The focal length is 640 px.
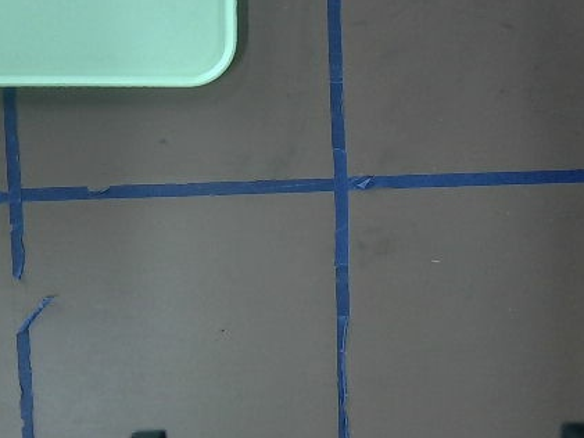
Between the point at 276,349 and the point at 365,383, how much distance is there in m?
0.073

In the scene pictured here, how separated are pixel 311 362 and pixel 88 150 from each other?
0.232m

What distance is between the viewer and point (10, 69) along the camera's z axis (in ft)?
1.563

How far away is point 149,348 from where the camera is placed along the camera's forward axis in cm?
49.6

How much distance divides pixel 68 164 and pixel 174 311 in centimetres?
13.5

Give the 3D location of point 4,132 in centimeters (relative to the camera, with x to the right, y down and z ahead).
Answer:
(-21.2, -6.4, 48.2)

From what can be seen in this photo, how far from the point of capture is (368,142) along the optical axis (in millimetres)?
481

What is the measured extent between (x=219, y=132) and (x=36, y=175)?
0.140m

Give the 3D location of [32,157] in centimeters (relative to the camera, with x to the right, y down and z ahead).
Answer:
(-19.2, -4.6, 48.4)

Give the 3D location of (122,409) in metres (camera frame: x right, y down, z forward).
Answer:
(-0.130, 0.146, 0.501)

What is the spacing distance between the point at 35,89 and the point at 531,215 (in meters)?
0.383

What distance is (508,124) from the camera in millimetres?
479

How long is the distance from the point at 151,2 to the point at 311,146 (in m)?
0.157

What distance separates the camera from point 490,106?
0.478 metres

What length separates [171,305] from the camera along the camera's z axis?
49.3 centimetres

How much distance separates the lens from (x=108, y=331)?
49.5cm

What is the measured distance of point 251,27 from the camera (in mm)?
474

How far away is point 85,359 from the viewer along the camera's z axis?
0.497 meters
